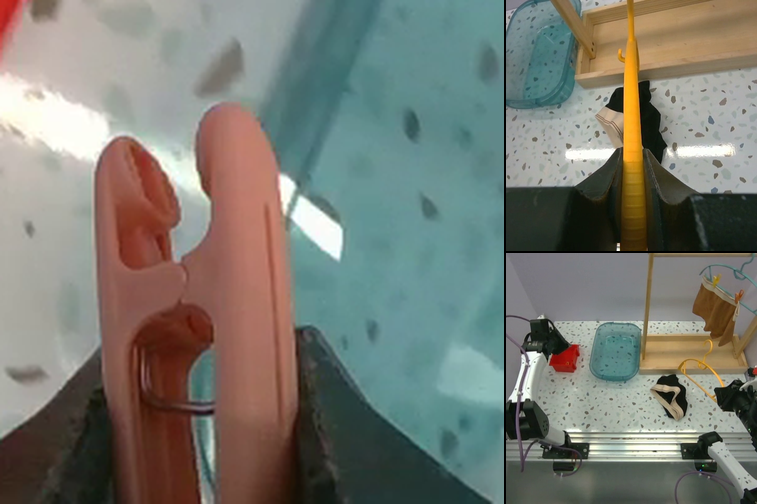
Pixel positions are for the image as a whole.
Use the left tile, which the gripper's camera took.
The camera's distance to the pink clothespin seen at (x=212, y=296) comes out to 11.5 centimeters.
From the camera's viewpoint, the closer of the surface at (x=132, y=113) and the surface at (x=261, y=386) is the surface at (x=261, y=386).
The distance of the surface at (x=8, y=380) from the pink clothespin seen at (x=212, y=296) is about 26.0 centimeters.
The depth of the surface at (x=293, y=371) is 11.4 centimeters.
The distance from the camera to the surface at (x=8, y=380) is 35.8 centimeters.
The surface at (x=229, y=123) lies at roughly 12.2 centimeters from the camera.
